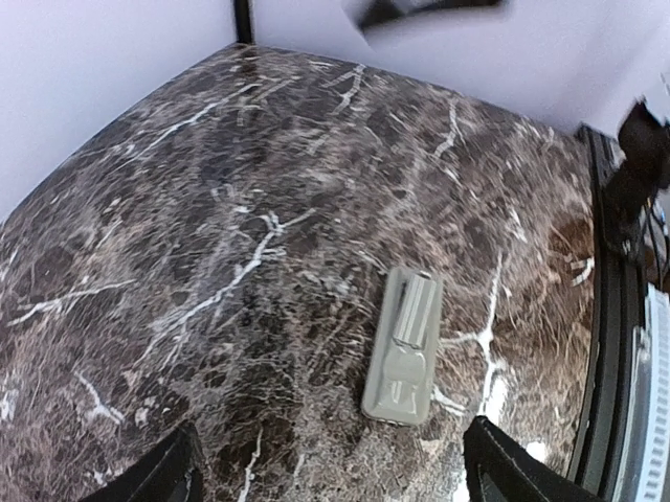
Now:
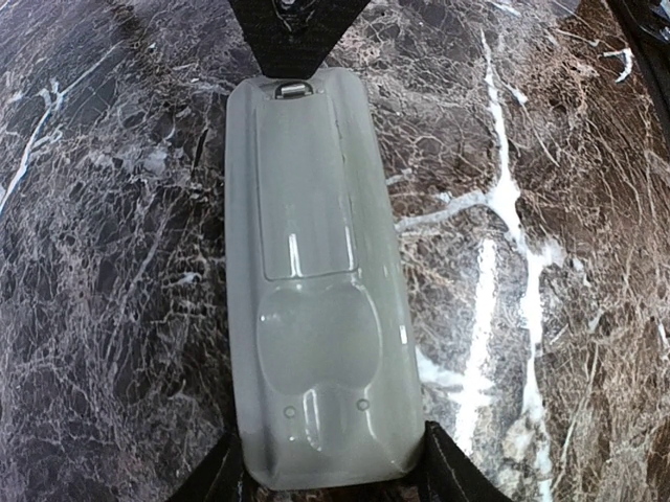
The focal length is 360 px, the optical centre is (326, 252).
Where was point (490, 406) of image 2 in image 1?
[461, 416]
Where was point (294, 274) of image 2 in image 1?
[404, 347]
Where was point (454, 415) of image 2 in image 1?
[447, 416]
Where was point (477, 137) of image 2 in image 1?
[480, 310]
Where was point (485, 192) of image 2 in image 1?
[477, 334]
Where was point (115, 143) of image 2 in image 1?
[320, 272]
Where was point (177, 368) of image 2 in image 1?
[343, 375]
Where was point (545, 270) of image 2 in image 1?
[496, 370]
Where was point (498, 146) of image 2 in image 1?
[489, 315]
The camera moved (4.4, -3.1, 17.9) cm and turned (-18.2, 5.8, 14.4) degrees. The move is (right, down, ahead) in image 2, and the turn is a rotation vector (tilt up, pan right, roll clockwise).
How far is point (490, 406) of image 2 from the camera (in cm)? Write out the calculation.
Match in image 1: (461, 416)
Lens distortion: too large to triangulate
Depth ≈ 9.8 cm
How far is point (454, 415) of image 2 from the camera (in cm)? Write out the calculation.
Match in image 1: (447, 416)
Lens distortion: too large to triangulate
Depth ≈ 9.7 cm
